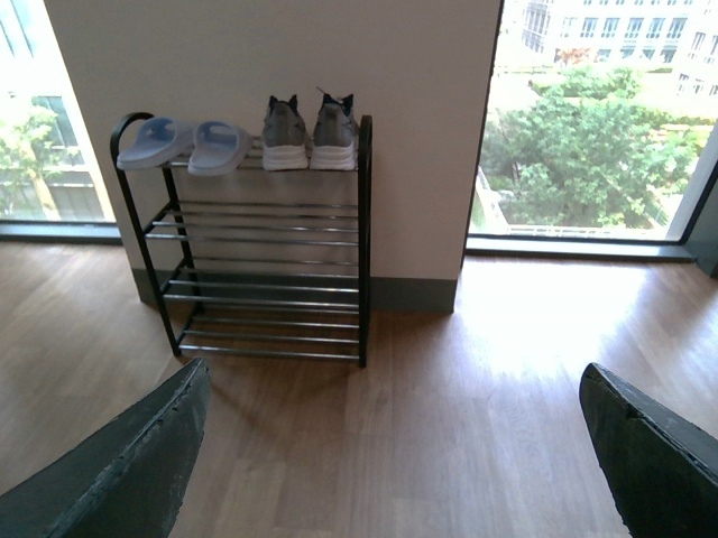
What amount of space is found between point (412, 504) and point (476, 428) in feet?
0.728

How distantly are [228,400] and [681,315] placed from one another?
124.7 cm

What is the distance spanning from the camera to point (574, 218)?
1503 millimetres

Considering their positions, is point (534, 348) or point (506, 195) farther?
point (506, 195)

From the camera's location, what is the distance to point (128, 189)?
0.909 meters

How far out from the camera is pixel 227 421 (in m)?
0.933

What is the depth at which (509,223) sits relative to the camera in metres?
1.528

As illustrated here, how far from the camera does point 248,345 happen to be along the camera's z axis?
112.8cm

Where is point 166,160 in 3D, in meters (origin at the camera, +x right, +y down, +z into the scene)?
(-0.361, -0.213, 0.834)

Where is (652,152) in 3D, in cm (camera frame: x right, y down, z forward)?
(90.6, -37.6, 136.8)

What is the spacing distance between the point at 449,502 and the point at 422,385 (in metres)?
0.278

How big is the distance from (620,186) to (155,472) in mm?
1649

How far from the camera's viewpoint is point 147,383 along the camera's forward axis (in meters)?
1.030

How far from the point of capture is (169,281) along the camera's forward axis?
1.115 m

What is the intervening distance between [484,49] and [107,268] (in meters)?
1.258

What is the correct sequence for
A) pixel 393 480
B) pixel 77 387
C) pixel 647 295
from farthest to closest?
pixel 647 295 → pixel 77 387 → pixel 393 480

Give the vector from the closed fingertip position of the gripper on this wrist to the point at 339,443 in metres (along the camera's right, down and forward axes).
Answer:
(-0.047, 0.318, 0.798)

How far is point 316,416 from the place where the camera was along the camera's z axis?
0.950 metres

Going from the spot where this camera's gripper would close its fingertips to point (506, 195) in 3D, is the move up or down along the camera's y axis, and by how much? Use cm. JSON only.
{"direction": "up", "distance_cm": 28.3}

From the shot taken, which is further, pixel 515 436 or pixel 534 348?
pixel 534 348

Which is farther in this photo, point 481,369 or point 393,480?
point 481,369

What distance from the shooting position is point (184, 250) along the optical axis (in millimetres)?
1141

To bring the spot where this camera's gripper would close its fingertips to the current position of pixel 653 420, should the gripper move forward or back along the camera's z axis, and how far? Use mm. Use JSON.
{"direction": "back", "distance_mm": 22}

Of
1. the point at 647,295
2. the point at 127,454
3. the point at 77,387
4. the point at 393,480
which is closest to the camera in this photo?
the point at 127,454

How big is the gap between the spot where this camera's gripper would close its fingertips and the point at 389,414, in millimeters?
903

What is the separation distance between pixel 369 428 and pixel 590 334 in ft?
2.199

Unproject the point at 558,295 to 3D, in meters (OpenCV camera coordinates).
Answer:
(0.591, 0.062, 1.323)
